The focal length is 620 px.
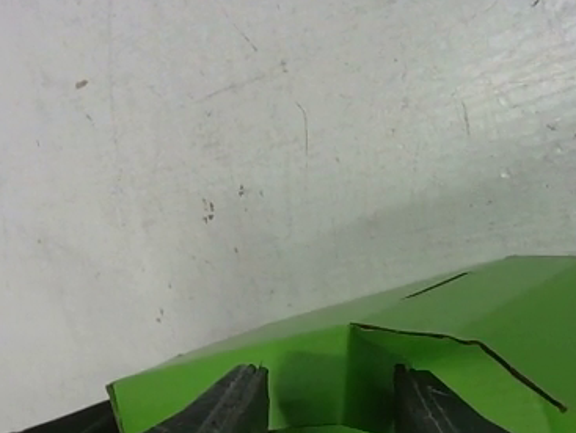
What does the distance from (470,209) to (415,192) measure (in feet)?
0.070

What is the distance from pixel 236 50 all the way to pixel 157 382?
0.135m

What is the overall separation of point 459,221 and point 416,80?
0.049 metres

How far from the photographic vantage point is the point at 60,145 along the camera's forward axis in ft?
1.211

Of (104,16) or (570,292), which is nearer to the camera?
(570,292)

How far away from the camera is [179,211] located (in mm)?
306

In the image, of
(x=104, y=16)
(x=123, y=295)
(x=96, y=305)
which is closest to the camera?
(x=104, y=16)

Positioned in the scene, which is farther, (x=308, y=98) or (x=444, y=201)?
(x=308, y=98)

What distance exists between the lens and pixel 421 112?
207 millimetres

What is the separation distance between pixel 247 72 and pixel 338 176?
60mm

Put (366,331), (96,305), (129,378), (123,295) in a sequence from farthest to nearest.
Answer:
(96,305)
(123,295)
(129,378)
(366,331)

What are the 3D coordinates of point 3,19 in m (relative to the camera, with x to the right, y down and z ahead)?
(-0.166, -0.114, 0.384)

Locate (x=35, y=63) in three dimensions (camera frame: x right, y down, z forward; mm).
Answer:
(-143, -86, 370)

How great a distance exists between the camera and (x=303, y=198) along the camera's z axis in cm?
24.9

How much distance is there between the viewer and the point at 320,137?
0.780 ft

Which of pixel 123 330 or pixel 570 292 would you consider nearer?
pixel 570 292

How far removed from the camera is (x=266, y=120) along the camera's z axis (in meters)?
0.256

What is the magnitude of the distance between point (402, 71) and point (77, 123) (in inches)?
8.26

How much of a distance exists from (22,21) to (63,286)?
159 mm

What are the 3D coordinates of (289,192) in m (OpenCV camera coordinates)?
(0.001, -0.009, 0.254)

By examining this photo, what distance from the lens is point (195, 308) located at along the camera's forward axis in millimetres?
314

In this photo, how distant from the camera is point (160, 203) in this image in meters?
0.315

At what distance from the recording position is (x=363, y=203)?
0.755ft
